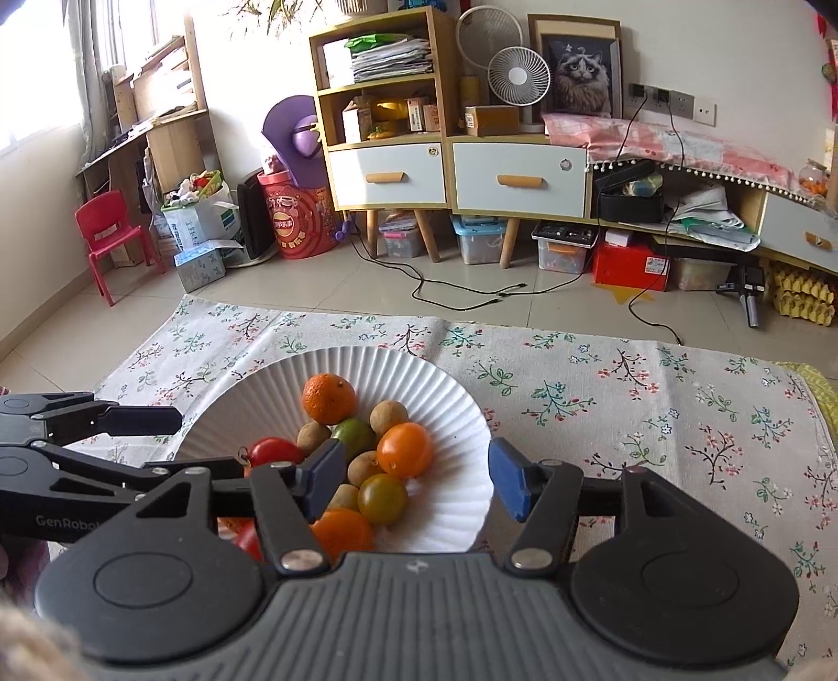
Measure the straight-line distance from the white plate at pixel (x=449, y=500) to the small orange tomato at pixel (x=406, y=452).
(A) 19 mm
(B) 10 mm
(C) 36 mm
(C)
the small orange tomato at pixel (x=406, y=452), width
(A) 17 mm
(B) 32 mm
(B)
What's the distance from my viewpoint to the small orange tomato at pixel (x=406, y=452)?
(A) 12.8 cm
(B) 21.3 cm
(B)
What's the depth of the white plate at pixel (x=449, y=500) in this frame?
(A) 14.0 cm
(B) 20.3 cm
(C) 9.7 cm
(B)
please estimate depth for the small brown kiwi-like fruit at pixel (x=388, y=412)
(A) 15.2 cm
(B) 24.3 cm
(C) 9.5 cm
(B)
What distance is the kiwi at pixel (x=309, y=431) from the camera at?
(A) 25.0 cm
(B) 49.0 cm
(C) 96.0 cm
(A)
